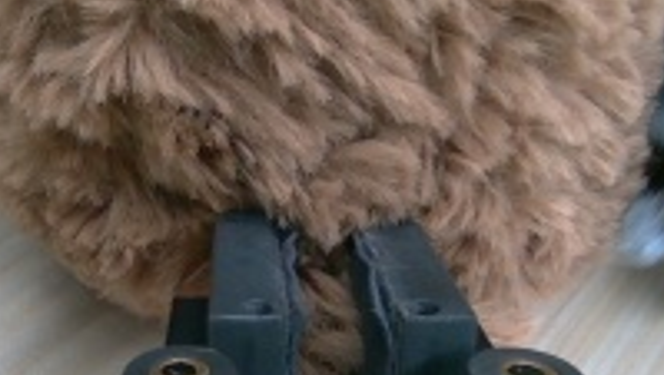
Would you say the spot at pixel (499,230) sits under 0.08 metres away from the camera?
no
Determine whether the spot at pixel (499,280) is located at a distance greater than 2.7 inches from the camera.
yes
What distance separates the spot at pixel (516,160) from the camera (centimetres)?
approximately 10.1 centimetres
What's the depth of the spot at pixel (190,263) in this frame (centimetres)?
approximately 10.6 centimetres
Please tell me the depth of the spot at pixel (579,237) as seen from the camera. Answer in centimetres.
approximately 11.4 centimetres
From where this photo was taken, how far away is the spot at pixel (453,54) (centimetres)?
approximately 9.4 centimetres
